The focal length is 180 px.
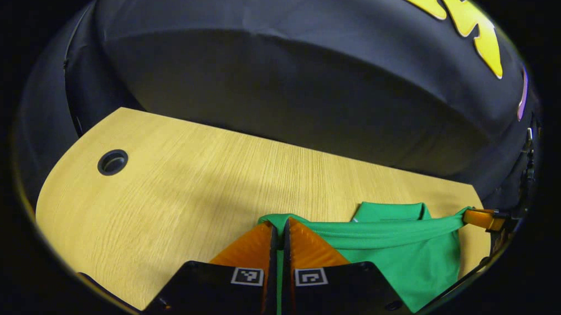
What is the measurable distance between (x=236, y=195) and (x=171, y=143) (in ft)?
0.454

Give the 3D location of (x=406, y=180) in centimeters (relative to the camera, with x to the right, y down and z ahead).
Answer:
(24.7, 5.5, 28.1)

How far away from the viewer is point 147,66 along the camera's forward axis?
18.9 cm

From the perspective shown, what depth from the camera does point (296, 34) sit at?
156 millimetres

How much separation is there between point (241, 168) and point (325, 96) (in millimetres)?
154

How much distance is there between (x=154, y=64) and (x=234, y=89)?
0.152 metres

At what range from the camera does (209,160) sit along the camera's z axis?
0.222 metres

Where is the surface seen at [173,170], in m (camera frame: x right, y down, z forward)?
(-0.134, 0.020, 0.193)

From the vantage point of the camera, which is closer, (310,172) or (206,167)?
(206,167)

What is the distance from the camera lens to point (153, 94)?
23.7 centimetres

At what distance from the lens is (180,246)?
0.408 feet

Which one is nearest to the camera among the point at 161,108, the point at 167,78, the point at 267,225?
the point at 267,225

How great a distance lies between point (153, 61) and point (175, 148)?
6.68 inches

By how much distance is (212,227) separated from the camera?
0.497 feet

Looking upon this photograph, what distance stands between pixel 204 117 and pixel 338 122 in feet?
0.703

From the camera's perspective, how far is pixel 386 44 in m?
0.143

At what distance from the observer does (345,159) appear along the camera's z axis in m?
0.292

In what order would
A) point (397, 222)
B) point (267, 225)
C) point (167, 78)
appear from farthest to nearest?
point (167, 78)
point (397, 222)
point (267, 225)

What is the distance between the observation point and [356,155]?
0.959 ft

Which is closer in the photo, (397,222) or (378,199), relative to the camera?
(397,222)

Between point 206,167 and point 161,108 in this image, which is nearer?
point 206,167

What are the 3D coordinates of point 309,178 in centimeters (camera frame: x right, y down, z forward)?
(3.9, 3.3, 23.7)

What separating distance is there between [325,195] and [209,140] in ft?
0.625
